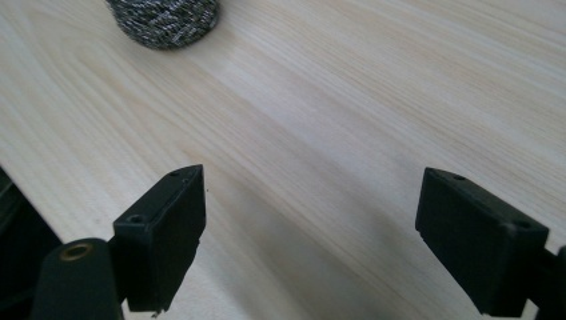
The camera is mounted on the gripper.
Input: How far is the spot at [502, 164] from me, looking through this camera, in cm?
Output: Its depth is about 12.4 cm.
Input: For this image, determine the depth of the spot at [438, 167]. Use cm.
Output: 12.6 cm, roughly.
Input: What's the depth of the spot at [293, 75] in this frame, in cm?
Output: It's about 15.0 cm away.
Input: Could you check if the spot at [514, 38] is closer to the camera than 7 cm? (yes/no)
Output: No
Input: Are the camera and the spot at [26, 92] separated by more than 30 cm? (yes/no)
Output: No
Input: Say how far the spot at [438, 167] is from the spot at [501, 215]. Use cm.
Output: roughly 6.3 cm
